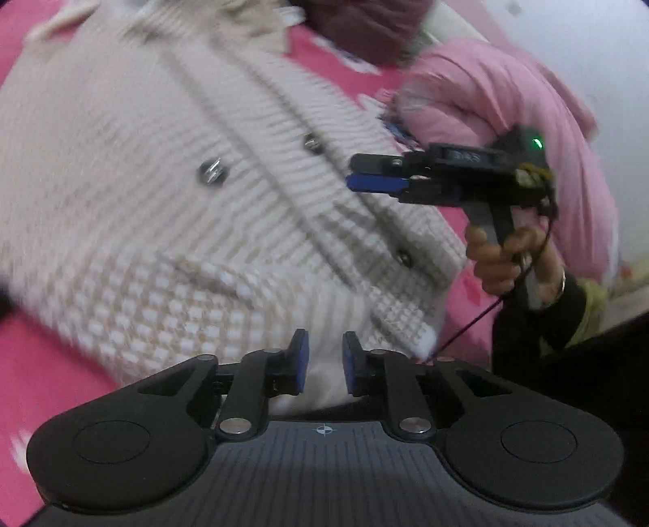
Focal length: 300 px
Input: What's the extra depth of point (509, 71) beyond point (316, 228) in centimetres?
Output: 17.4 cm
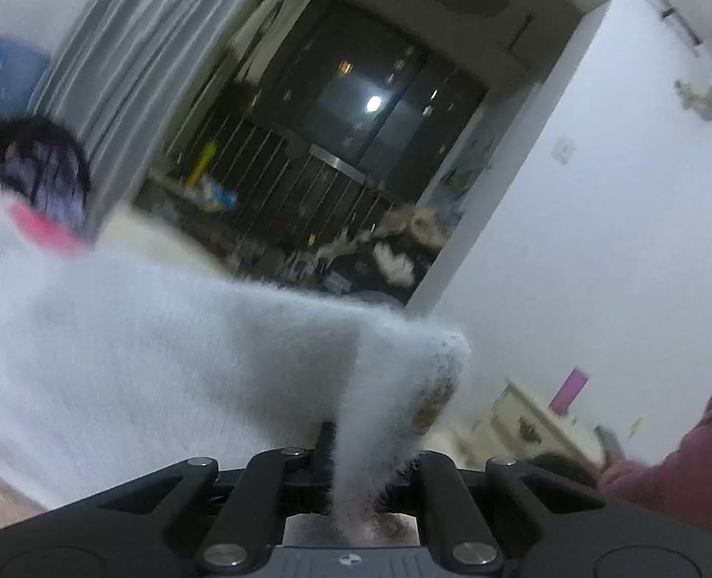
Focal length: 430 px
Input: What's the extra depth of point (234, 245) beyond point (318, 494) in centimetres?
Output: 280.6 cm
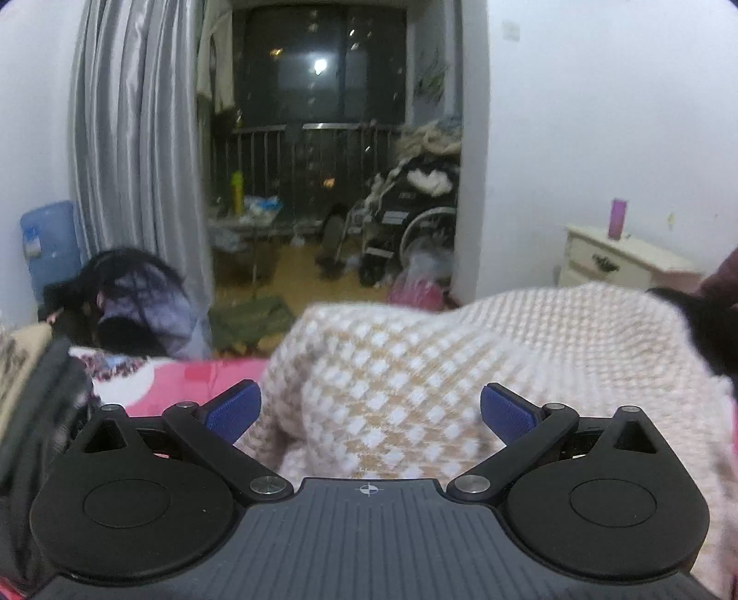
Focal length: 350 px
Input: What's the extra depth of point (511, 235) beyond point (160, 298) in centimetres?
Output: 59.5 cm
